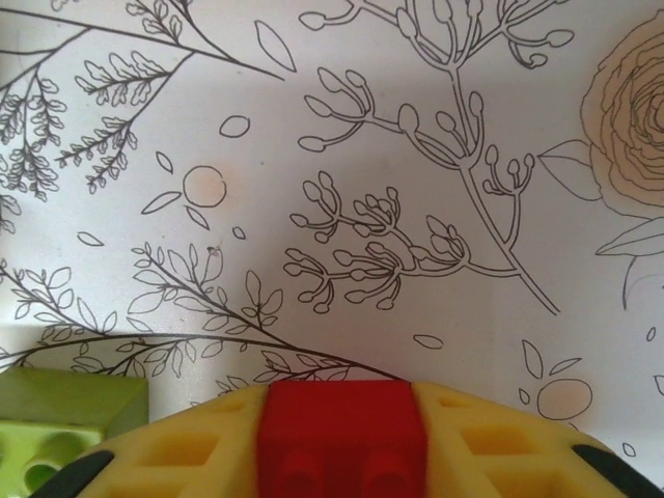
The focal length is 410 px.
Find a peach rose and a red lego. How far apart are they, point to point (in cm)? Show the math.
Peach rose: pixel (624, 101), depth ≈ 8.0 cm
Red lego: pixel (349, 440), depth ≈ 7.5 cm
Gap across the image ≈ 8.5 cm
Depth gap = 8.0 - 7.5 = 0.5 cm
Straight-line distance = √(gap across the image² + depth gap²) = √(8.5² + 0.5²) = 8.5 cm
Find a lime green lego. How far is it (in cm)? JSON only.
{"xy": [56, 414], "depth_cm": 7.8}
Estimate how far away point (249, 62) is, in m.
0.08
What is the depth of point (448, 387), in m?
0.09
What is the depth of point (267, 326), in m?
0.09
